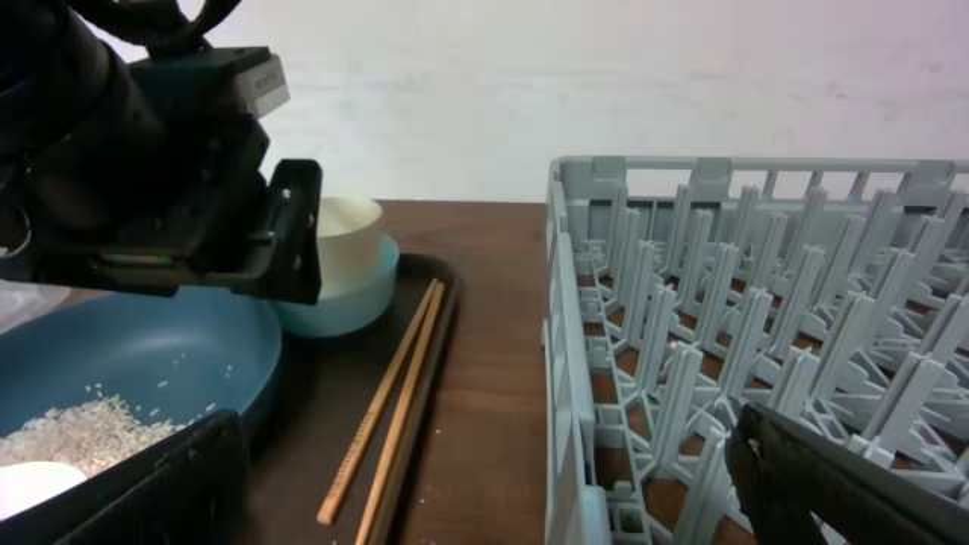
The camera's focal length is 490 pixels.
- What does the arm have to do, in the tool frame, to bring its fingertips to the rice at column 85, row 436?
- Left: 24.3 cm / down: 14.5 cm / forward: 15.5 cm.
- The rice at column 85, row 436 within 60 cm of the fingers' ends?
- Yes.
